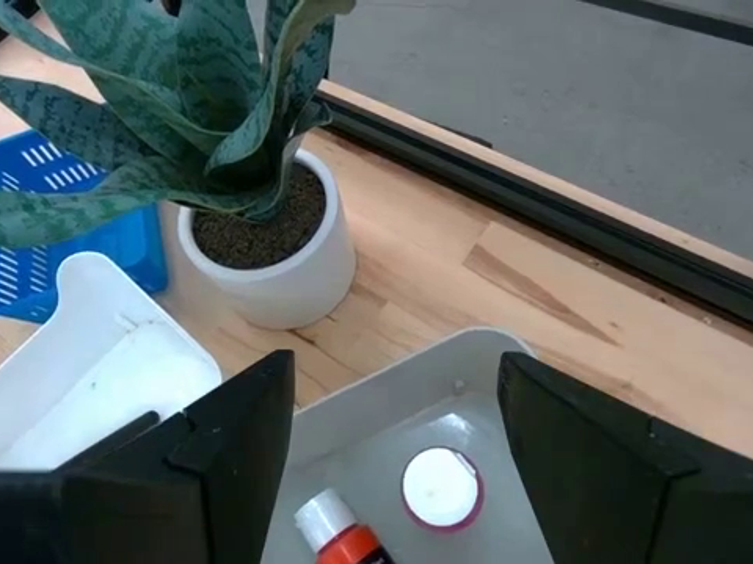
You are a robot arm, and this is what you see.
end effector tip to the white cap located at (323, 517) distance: 175 millimetres.
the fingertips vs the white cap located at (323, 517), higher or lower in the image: Higher.
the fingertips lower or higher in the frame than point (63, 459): Higher.
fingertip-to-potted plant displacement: 72 millimetres to the left / 55 millimetres up / 143 millimetres forward.
